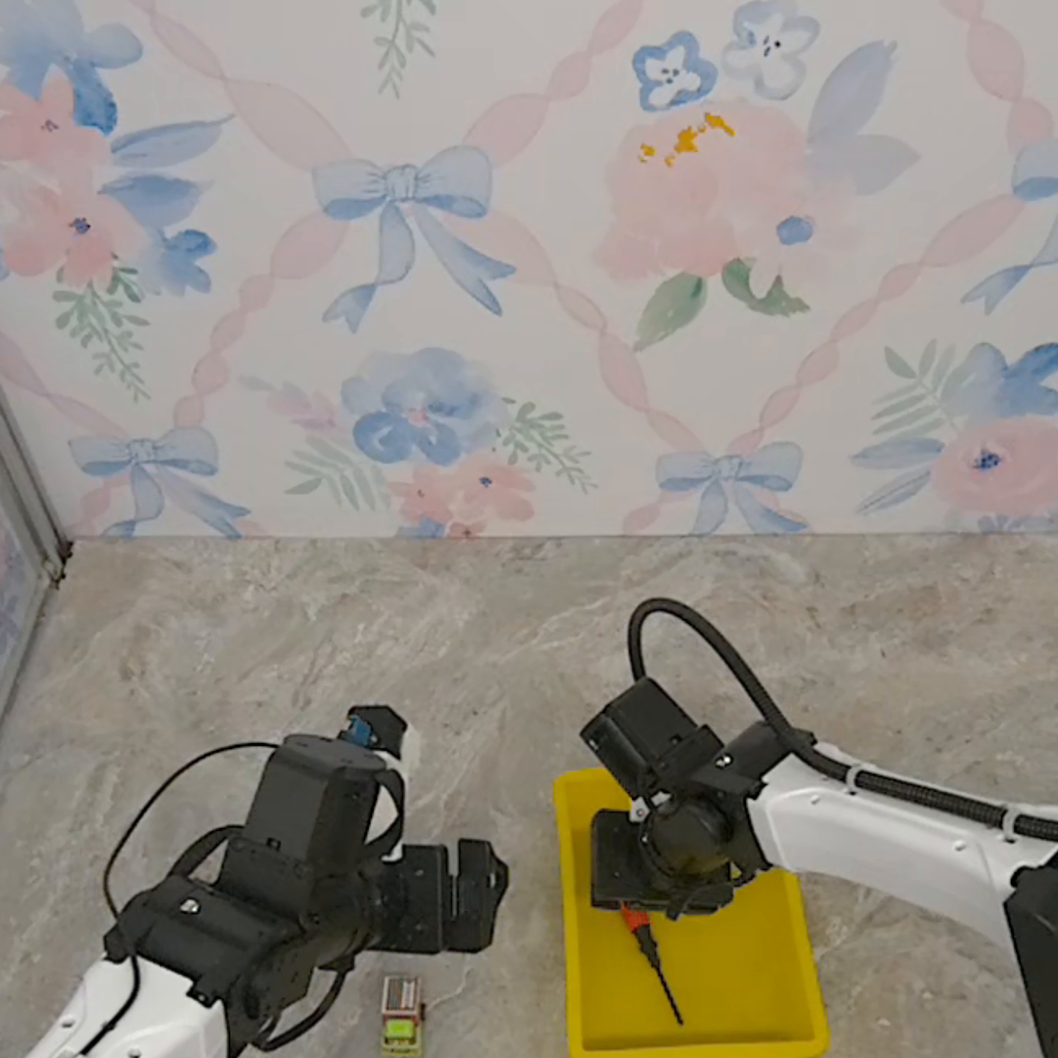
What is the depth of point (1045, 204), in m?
0.978
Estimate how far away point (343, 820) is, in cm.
63.4
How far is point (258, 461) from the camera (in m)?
1.183
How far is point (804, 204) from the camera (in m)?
0.982
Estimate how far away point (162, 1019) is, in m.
0.530
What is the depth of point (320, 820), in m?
0.621
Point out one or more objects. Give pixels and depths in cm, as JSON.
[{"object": "small green grey toy", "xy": [404, 1004], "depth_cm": 88.9}]
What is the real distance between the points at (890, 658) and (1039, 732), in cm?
14.6
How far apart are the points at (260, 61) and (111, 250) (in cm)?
21.5
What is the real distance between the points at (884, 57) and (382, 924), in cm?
71.3
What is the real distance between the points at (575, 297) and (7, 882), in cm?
68.0
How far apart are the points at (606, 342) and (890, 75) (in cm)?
30.8
